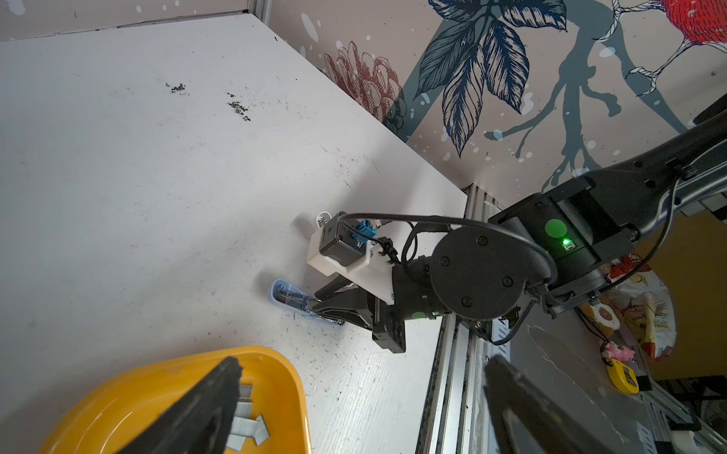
Aligning the claw with the yellow tray at (157,378) in the end effector's frame takes 158 mm left and 105 mm down.
Ignoring sideways offset, the yellow tray at (157,378) is ahead of the fingertips along the gripper's axis by 68 mm.
